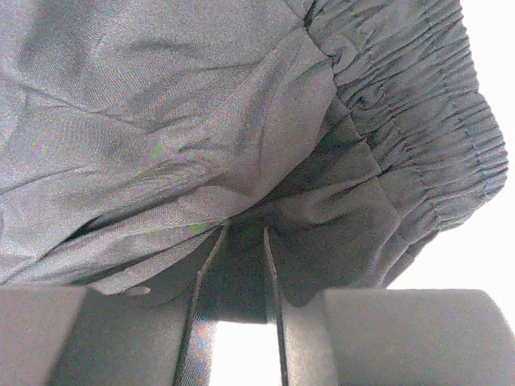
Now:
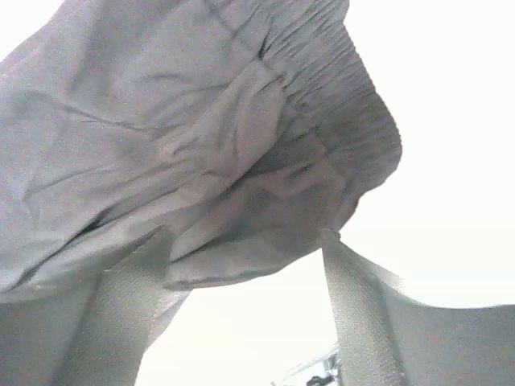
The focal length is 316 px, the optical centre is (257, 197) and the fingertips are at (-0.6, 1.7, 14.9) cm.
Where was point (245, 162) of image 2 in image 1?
[272, 175]
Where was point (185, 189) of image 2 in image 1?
[189, 203]
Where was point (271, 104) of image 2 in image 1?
[314, 96]
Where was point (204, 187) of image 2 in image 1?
[215, 204]
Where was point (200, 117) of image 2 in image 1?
[214, 108]
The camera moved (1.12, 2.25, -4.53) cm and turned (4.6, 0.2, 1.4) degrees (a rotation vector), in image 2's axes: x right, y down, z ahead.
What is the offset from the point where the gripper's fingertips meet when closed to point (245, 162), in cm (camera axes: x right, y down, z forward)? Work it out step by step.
In image 1: (272, 175)
Lens distortion: small
Corrected for the turn = (272, 175) rotated by (-4.6, -0.2, -1.4) degrees = (271, 200)
Parallax in y = 200 − 162 = 38 px
Pixels from centre = 200 − 197 = 3 px
Depth = (focal length × move down − pixels from centre × move ahead) ÷ parallax = (316 × 2.25 − 3 × (-4.53)) ÷ 38 = (711 − (-13.59)) ÷ 38 = 724.59 ÷ 38 = 19.1 cm
Right of the camera = (x − centre x) × depth ÷ focal length = (245 − 257) × 19.1 ÷ 316 = -0.7 cm
Down from the camera = (y − centre y) × depth ÷ focal length = (162 − 197) × 19.1 ÷ 316 = -2.1 cm
Offset = (right, down, depth) − fingertips = (-0.7, -2.1, 19.1) − (-0.6, 1.7, 14.9) = (-0.1, -3.8, 4.2) cm
Between the fingers? no
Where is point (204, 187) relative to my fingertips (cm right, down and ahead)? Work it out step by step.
In image 1: (215, 204)
Lens distortion: small
Corrected for the turn = (215, 204) rotated by (-4.6, -0.2, -1.4) degrees = (214, 231)
Parallax in y = 231 − 187 = 44 px
Pixels from centre = 231 − 197 = 34 px
Depth = (focal length × move down − pixels from centre × move ahead) ÷ parallax = (316 × 2.25 − 34 × (-4.53)) ÷ 44 = (711 − (-154.02)) ÷ 44 = 865.02 ÷ 44 = 19.7 cm
Right of the camera = (x − centre x) × depth ÷ focal length = (204 − 257) × 19.7 ÷ 316 = -3.3 cm
Down from the camera = (y − centre y) × depth ÷ focal length = (187 − 197) × 19.7 ÷ 316 = -0.6 cm
Offset = (right, down, depth) − fingertips = (-3.3, -0.6, 19.7) − (-0.6, 1.7, 14.9) = (-2.7, -2.3, 4.8) cm
Between the fingers? no
